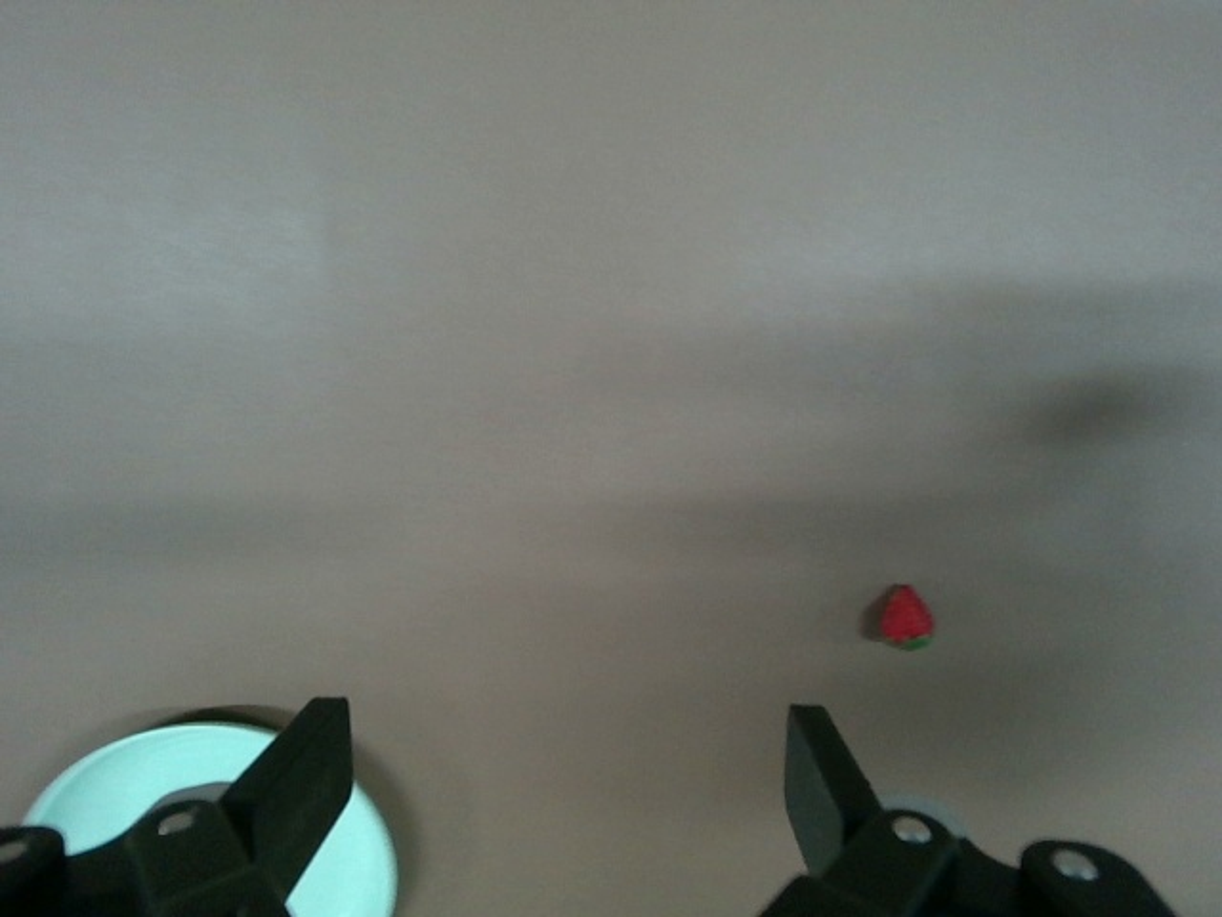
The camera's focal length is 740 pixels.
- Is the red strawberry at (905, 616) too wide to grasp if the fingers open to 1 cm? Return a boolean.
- true
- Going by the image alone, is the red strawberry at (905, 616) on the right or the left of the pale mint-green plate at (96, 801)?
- right
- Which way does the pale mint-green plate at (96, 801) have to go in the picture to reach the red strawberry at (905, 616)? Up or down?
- up
